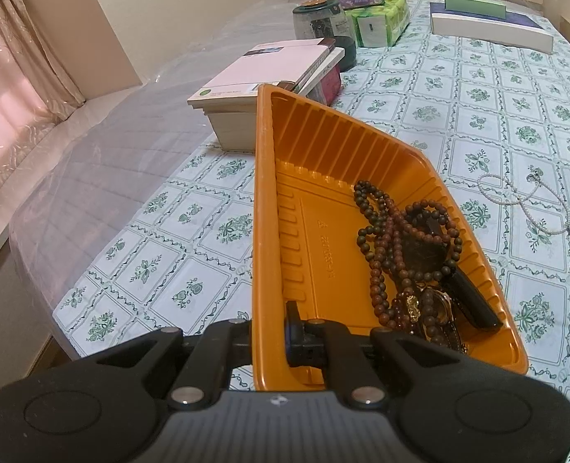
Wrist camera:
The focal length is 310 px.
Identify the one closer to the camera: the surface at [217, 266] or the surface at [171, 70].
the surface at [217, 266]

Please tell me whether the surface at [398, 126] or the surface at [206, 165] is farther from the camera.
the surface at [206, 165]

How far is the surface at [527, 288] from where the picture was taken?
0.225 m

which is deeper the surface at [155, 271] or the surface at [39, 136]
the surface at [39, 136]

